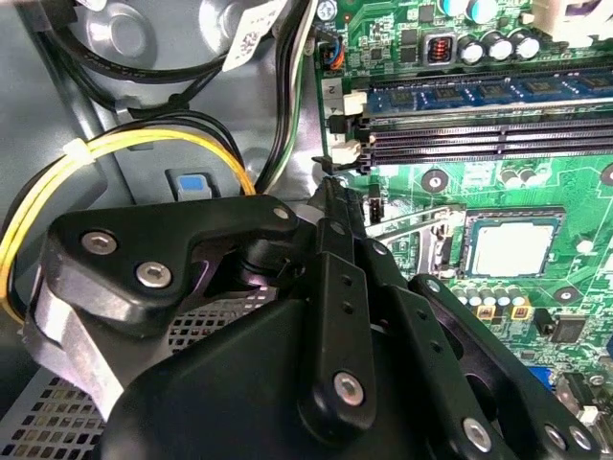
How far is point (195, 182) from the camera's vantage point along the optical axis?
197 millimetres

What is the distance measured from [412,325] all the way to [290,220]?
1.82 inches

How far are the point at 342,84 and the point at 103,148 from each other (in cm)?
9.1

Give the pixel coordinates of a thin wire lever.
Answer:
(412,225)

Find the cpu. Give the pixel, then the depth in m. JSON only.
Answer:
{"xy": [512, 247], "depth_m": 0.181}

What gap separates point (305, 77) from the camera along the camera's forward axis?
0.511 feet

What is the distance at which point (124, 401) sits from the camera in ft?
0.174

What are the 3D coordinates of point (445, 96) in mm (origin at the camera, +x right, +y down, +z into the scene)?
(48, -45, 128)

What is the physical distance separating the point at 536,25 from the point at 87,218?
0.477 ft

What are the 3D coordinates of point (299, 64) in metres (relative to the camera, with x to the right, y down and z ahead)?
(-0.002, -0.061, 0.142)

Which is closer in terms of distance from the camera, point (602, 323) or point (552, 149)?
point (552, 149)

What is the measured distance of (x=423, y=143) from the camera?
15.6 cm

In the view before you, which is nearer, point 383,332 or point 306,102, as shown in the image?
point 383,332

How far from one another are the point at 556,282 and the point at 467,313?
0.402ft

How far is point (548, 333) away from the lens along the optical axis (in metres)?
0.210

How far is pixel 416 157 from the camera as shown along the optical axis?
16.0 centimetres

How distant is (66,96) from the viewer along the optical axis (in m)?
0.165

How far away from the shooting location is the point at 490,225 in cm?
17.7

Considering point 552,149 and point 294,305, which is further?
point 552,149
